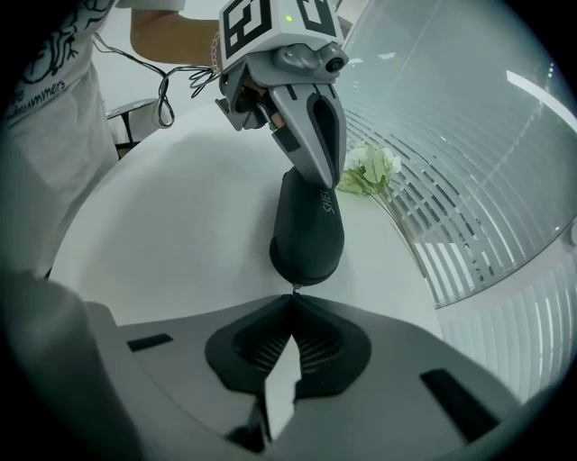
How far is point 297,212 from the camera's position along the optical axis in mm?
114

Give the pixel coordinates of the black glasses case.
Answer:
(308, 230)

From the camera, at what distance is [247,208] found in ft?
0.517

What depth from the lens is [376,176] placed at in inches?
8.09

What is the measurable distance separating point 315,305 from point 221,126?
40.6 centimetres

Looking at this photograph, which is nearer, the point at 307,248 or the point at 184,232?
the point at 307,248

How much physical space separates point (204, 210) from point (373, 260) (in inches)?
8.80

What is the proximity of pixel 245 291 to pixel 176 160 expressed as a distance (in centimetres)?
22.4

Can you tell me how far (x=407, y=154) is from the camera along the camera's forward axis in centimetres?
24.9

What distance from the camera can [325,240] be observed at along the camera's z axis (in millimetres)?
95

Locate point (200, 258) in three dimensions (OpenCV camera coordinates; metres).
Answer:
(-0.081, 0.027, 0.110)

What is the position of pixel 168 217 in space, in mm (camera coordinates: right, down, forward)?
(-130, -12, 118)

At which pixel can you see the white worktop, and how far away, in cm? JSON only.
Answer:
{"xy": [180, 226], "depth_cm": 11.9}

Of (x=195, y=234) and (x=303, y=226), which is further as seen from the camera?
(x=195, y=234)

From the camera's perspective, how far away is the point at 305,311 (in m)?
0.087

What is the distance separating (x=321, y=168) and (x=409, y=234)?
10.62 inches

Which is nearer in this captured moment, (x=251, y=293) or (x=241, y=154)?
(x=251, y=293)

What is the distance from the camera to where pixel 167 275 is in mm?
92

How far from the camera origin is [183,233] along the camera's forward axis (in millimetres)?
116
